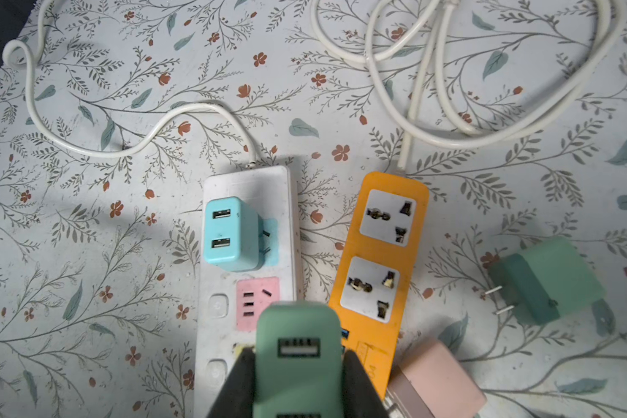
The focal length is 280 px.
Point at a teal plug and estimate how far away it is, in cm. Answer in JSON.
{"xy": [231, 249], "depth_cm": 17.8}
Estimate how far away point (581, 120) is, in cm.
23.0
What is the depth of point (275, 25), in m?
0.324
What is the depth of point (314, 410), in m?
0.078
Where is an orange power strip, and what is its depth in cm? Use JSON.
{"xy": [372, 282], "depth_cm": 19.8}
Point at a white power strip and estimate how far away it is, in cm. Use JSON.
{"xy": [265, 187], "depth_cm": 23.5}
